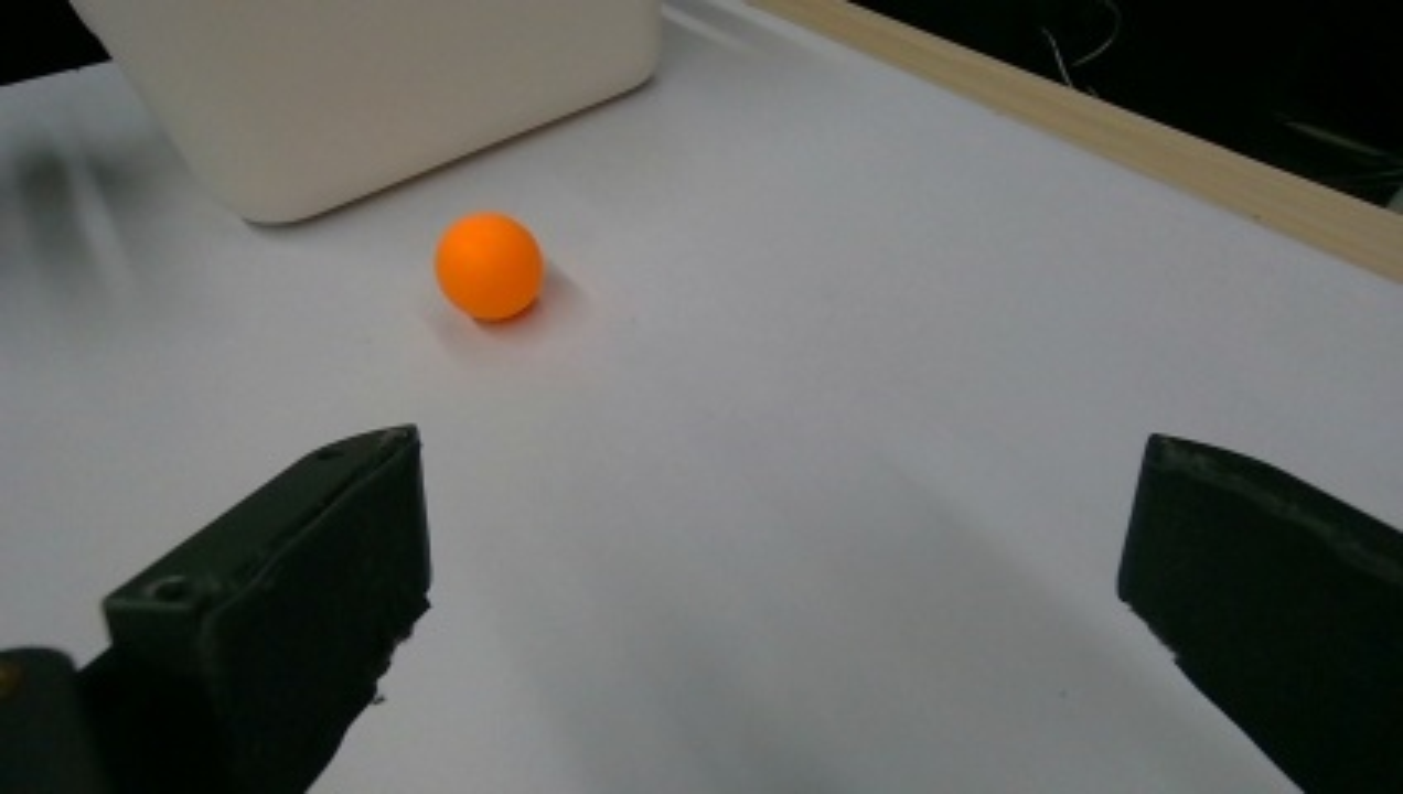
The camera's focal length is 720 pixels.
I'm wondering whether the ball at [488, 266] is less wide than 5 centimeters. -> yes
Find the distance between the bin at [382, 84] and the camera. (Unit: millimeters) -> 311 millimeters
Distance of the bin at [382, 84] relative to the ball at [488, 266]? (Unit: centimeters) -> 11.8 centimeters
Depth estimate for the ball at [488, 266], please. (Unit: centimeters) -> 26.2 centimeters
